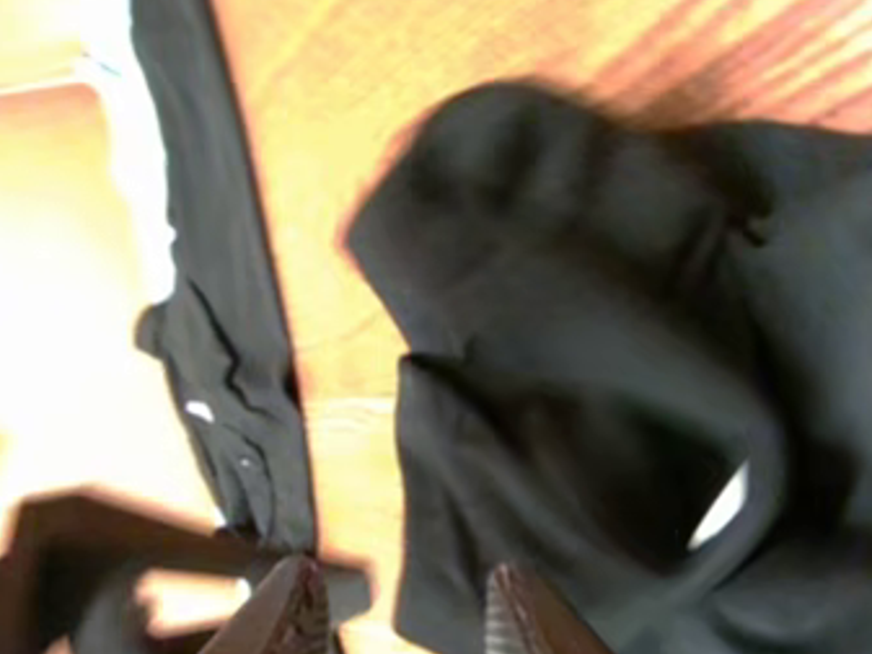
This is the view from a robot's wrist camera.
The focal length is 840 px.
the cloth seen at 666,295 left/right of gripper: right
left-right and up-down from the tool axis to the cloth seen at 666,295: right by 7.2 cm, down by 2.6 cm
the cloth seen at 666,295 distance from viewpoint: 23.4 cm
